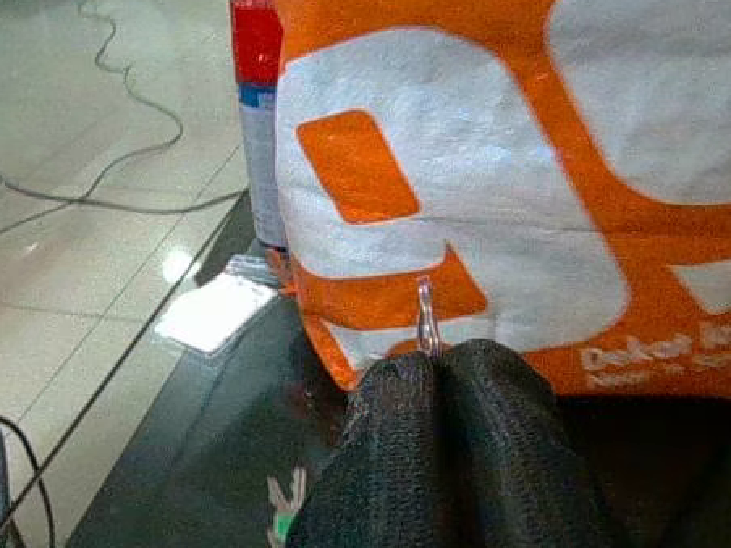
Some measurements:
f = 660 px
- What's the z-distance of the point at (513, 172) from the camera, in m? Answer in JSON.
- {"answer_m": 0.271}
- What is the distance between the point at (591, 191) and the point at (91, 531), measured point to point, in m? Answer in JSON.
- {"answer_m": 0.294}
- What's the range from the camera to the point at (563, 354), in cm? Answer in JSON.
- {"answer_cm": 31.8}
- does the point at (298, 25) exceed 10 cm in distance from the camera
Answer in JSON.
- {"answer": true}
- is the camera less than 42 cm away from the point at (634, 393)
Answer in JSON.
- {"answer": true}
